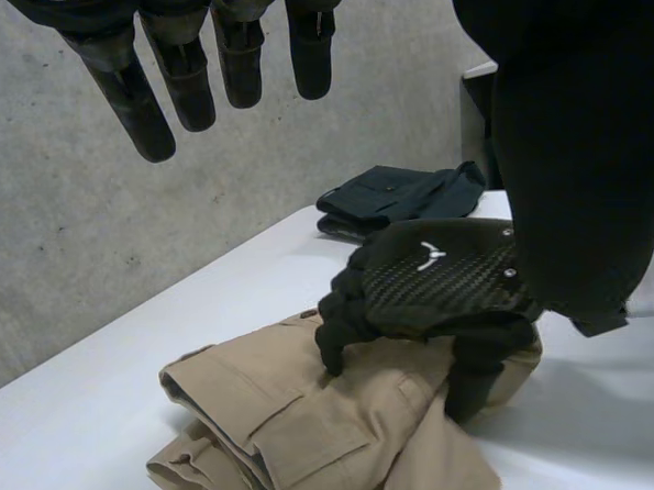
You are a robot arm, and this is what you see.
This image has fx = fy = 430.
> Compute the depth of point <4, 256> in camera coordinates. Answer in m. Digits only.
0.589
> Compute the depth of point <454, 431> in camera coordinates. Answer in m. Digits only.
0.261
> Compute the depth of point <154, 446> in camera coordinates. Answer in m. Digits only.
0.374
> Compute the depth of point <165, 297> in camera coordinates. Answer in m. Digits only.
0.733
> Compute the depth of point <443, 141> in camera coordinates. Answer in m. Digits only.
1.558
